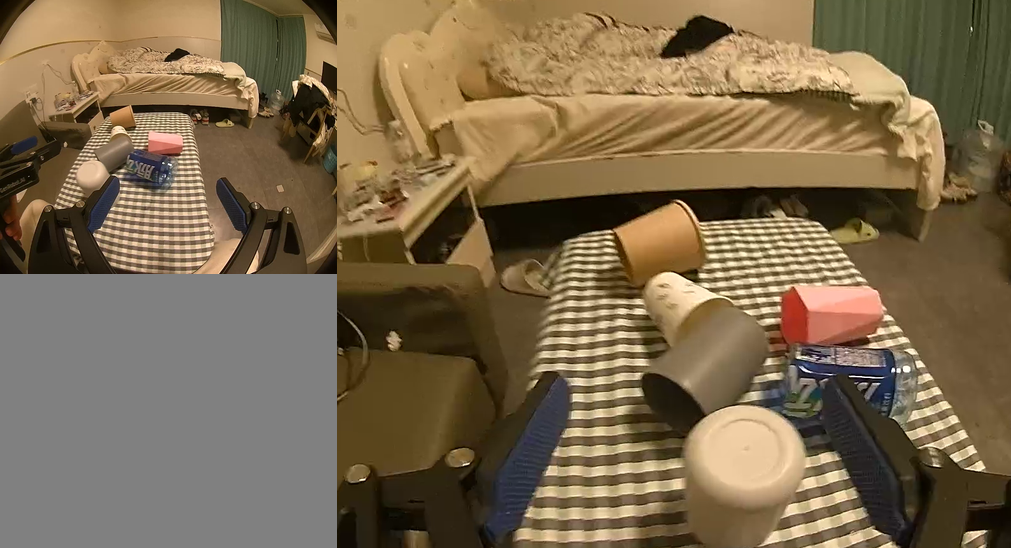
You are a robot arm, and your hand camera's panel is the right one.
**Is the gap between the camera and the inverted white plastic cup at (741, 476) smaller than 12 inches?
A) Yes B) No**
A

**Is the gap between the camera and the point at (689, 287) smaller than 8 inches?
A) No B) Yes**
A

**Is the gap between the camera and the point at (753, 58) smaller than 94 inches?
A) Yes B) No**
A

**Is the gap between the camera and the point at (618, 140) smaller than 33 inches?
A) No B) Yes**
A

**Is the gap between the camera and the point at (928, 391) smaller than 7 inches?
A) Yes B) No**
B

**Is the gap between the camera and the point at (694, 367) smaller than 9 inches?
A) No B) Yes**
A

